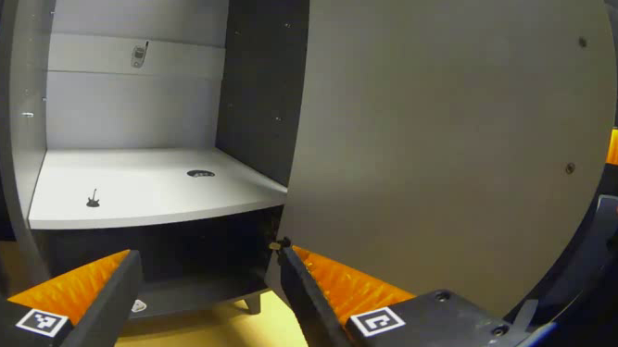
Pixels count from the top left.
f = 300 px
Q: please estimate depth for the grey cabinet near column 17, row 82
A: It's roughly 154 millimeters from the lens.
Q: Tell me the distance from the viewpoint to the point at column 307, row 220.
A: Approximately 419 millimeters.
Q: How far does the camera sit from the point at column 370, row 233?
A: Looks like 346 millimeters.
